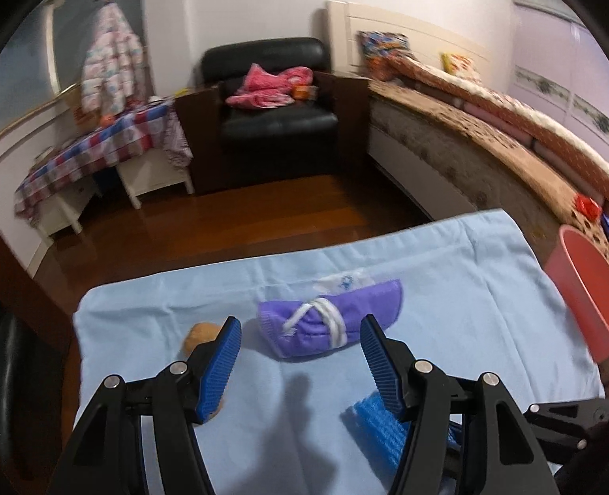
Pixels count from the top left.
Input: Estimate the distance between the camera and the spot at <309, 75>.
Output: 118.9 cm
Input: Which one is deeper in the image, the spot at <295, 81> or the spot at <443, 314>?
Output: The spot at <295, 81>
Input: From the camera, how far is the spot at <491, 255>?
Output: 21.1 cm
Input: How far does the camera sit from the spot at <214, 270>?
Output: 19.3 cm
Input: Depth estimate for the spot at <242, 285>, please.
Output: 18.7 cm
